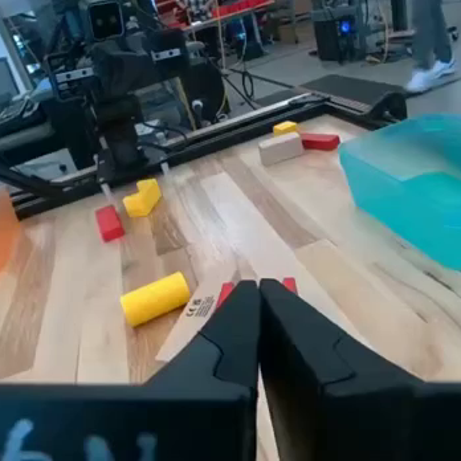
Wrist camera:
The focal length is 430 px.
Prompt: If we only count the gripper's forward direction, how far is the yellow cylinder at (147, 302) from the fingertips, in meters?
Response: around 0.242 meters

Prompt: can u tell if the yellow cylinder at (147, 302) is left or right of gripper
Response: left

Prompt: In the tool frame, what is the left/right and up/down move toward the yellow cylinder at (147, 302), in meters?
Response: left: 0.071 meters; down: 0.145 meters

